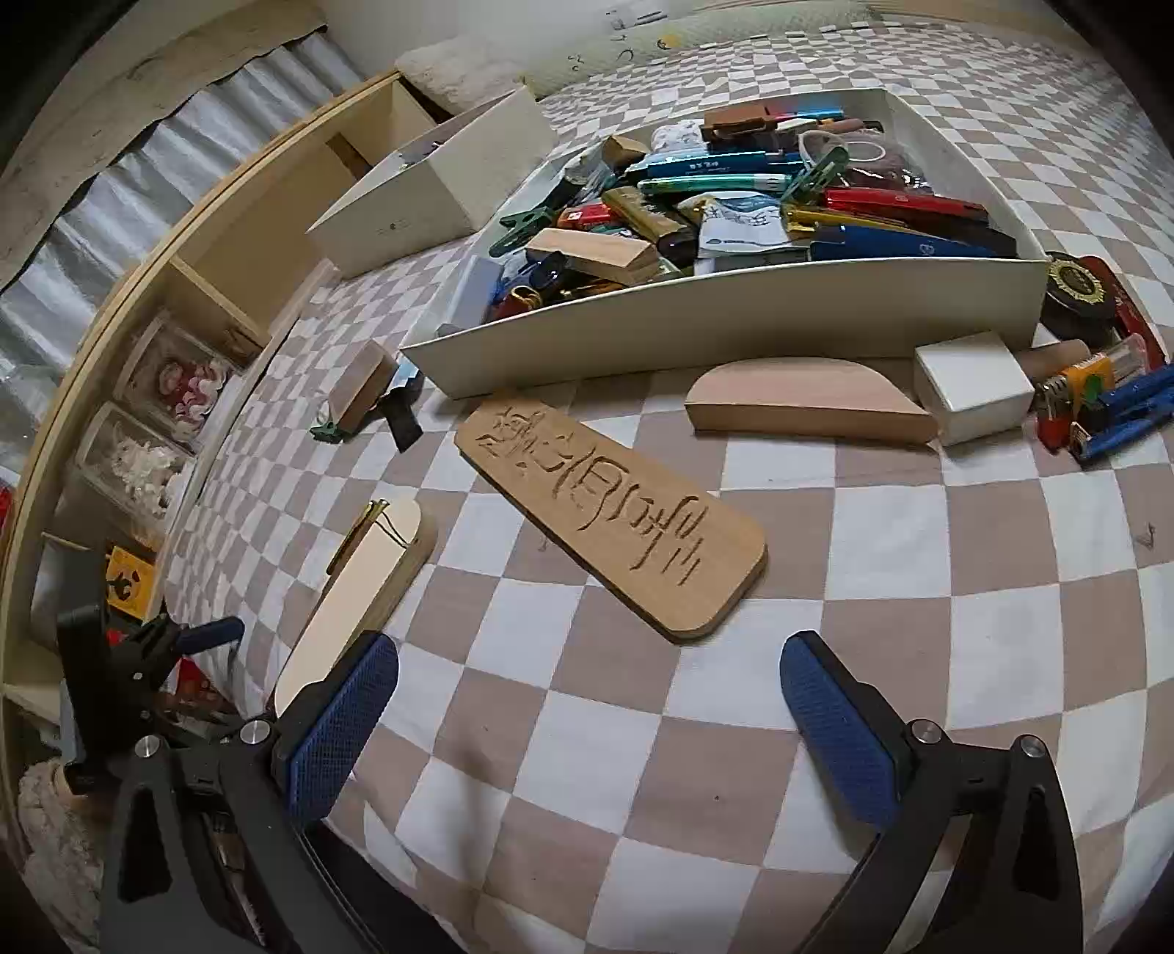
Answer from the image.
In the camera's view, should the gripper head right or left to get from the white cube near 968,382 to the wooden block near 666,544?
left

Reading the picture downward from its upper edge, which comes last, the white cube near 968,382 or the wooden block near 666,544?
the wooden block

Switching this landscape shot to portrait by rotating it 90 degrees to the right, is the white cube near 968,382 below or above the wooden block near 666,544?
below

